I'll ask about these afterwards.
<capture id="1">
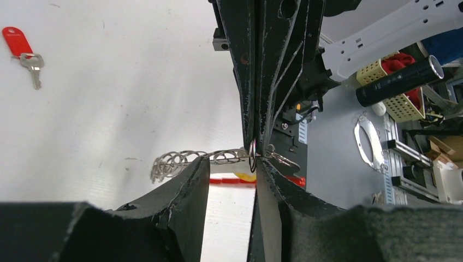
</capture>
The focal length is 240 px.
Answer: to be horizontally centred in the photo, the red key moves right.
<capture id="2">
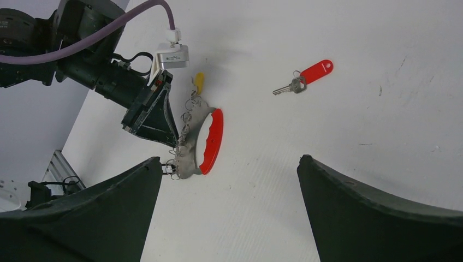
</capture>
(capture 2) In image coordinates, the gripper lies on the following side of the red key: left.
